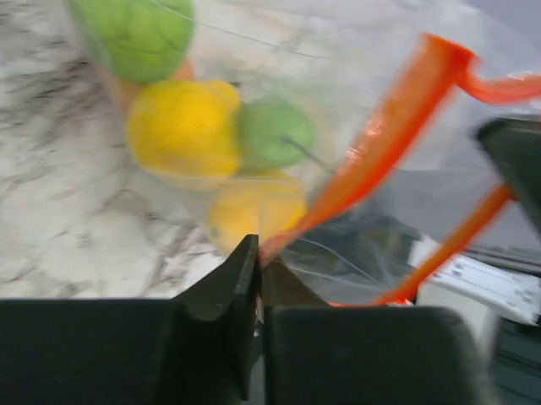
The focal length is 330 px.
**quick check: point x=516, y=199 or point x=510, y=26 closer to cam?**
point x=516, y=199

**Depth of point x=207, y=74 from the viewer?**
roughly 13.4in

**what is distance of point x=237, y=361 to the camera**
roughly 2.9in

**Judge whether point x=504, y=311 lies more than 7.2in away from the camera.**
yes

**distance from point x=150, y=289 to point x=504, y=311?**
roughly 17.8in

